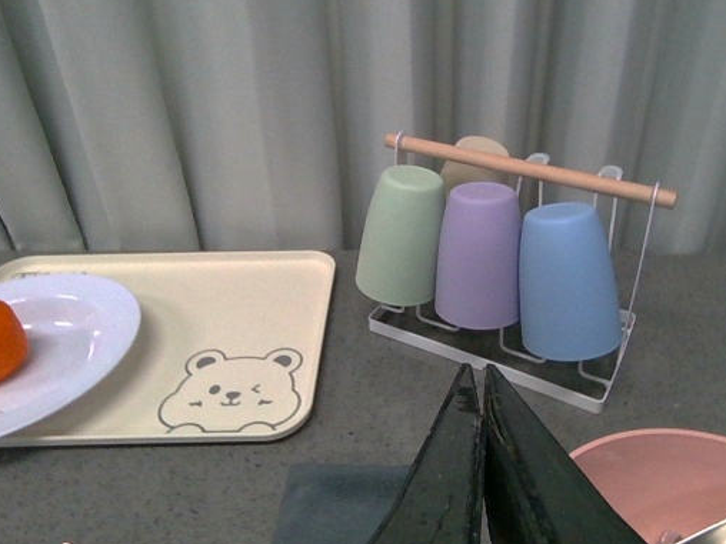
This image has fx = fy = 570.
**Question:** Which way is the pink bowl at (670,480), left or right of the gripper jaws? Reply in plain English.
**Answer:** Right, I think.

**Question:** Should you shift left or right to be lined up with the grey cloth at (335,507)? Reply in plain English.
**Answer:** Left, judging by the image.

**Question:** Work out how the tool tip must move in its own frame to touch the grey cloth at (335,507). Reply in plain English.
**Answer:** Shift 6.3 cm to the left, 26.7 cm down and 16.5 cm forward.

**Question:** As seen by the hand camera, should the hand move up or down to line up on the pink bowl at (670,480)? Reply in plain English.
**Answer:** Looks like down.

